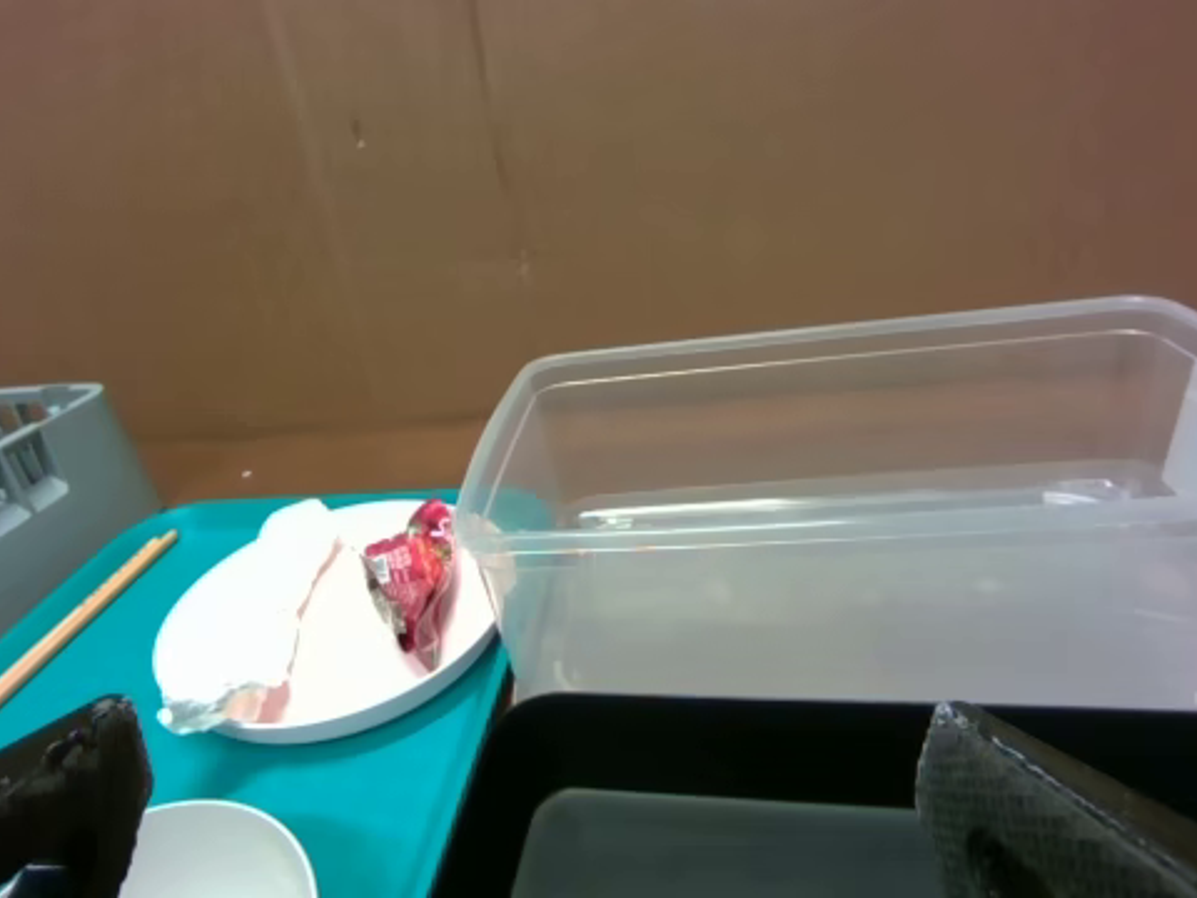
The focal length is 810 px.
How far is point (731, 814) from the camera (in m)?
0.288
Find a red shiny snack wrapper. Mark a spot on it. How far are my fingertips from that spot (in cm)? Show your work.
Where the fingertips would meet: at (527, 743), depth ~ 9.5 cm
Red shiny snack wrapper: at (412, 557), depth ~ 44.3 cm
Forward = object depth - fingertip depth = 44.3 - 9.5 = 34.8 cm
Right of the fingertips ~ -6.3 cm
Down from the fingertips ~ 2.6 cm
Distance = sqrt(forward**2 + right**2 + down**2) = sqrt(34.8**2 + (-6.3)**2 + 2.6**2) = 35.5 cm
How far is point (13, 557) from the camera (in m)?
0.497
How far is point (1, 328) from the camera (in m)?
0.743
